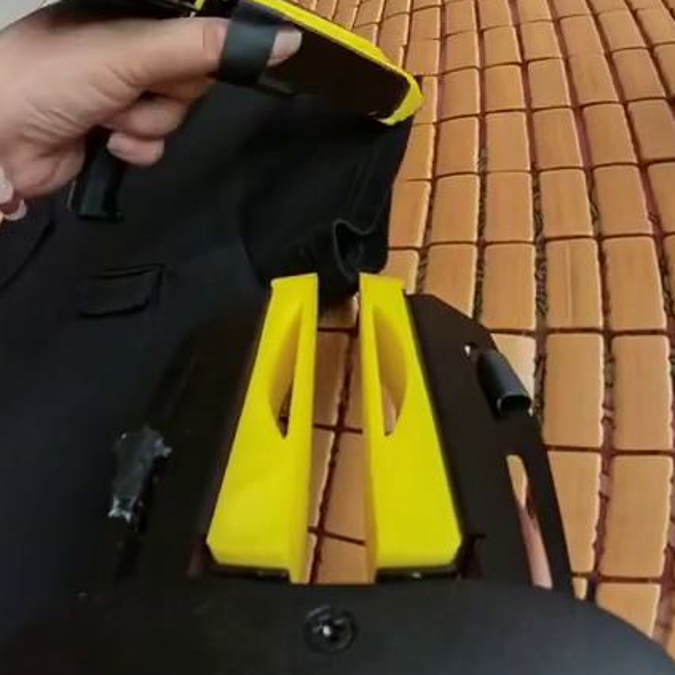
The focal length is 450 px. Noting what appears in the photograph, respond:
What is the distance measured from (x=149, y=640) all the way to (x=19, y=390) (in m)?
0.370

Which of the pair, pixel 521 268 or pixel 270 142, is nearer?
pixel 521 268

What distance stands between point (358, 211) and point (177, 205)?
6.27 inches

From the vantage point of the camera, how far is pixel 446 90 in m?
0.240

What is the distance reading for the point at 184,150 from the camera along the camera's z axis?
34.0 cm

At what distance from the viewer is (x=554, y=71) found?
0.686ft

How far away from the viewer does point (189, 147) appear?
0.338m

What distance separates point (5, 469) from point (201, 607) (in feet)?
1.174

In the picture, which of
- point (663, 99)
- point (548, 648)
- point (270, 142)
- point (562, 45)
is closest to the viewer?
point (548, 648)

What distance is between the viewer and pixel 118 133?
176mm

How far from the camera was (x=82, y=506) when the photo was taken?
242 millimetres

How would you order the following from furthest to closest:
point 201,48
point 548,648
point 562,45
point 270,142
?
point 270,142
point 562,45
point 201,48
point 548,648

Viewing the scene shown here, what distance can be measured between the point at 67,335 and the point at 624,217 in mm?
374

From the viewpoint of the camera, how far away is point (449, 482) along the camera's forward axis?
0.232 ft

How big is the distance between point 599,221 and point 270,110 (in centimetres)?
24.1

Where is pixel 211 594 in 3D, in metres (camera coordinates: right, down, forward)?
(-0.016, 0.033, 0.052)

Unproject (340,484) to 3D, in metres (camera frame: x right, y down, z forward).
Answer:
(0.001, 0.061, 0.182)

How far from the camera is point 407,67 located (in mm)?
262

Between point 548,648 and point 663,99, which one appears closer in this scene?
point 548,648

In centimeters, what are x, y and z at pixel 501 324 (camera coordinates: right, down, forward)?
(6.7, -0.4, 17.6)

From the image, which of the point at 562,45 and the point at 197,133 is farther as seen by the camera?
the point at 197,133

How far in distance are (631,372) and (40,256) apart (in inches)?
19.72

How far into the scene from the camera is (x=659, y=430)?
0.135 metres
